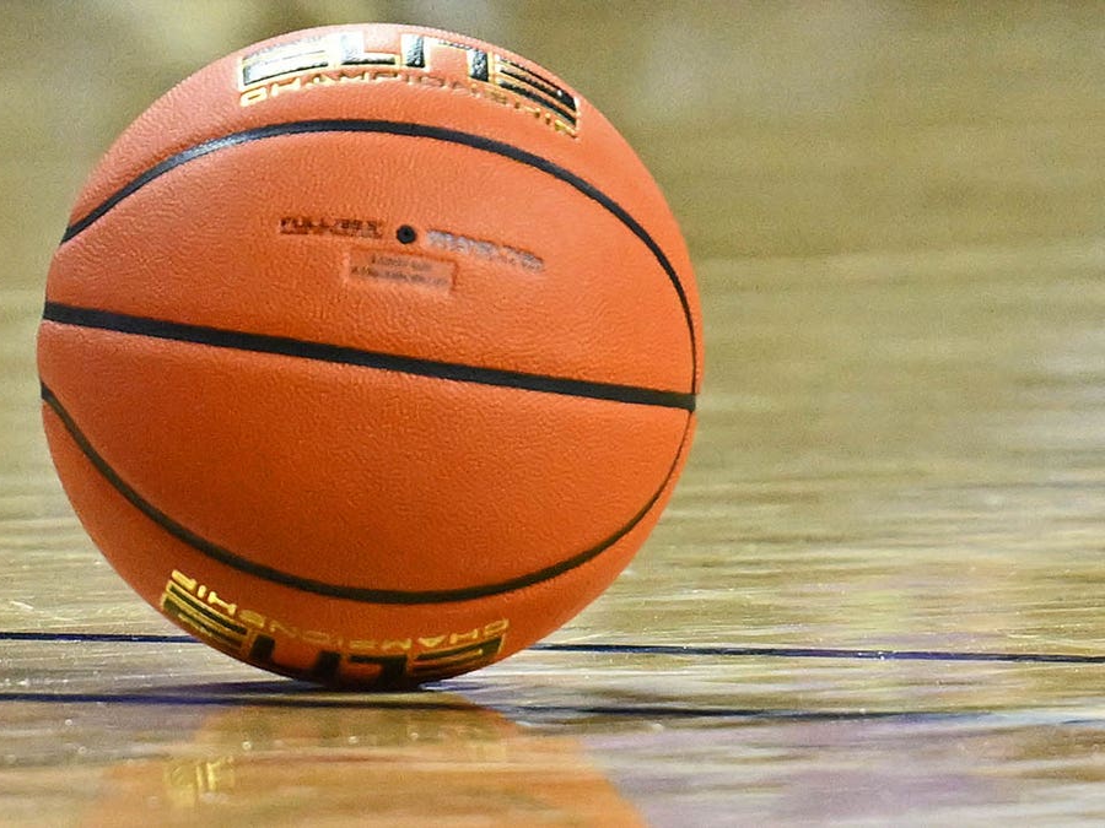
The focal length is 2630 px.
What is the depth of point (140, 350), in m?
0.941
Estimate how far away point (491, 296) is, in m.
0.928
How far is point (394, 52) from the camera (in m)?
0.989
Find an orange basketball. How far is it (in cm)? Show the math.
Pixel: (368, 353)
Endpoints: (150, 601), (592, 112)
Apparent size = √((592 − 150)² + (601 − 112)²) = 659 px
Real size ≈ 23.8 cm
Distance = focal length × real size / apparent size = 2630 × 23.8 / 659 = 95.0 cm
